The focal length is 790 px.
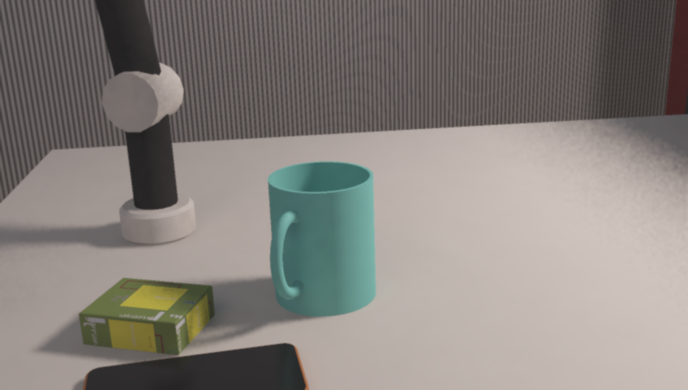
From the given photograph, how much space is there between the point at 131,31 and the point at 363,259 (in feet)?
1.085

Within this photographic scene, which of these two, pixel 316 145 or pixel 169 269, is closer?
pixel 169 269

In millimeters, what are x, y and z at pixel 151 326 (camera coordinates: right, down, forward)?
(-150, 102, 614)

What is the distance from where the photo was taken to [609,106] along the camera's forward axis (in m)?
3.189

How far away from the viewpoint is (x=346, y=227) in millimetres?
650

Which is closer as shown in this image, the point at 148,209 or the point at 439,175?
the point at 148,209

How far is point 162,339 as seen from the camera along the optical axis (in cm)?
61.6

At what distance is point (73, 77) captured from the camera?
2588 mm

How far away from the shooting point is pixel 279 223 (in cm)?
62.6

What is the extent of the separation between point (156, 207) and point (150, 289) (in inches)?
7.34

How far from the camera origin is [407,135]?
1232 mm

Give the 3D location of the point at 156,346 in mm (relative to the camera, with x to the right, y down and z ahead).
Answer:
(-146, 118, 619)

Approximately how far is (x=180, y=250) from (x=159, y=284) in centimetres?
14.7

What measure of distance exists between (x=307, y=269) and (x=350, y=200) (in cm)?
6.9

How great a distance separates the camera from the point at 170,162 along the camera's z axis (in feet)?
2.744

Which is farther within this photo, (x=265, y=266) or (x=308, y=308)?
(x=265, y=266)

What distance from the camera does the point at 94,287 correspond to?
0.742m
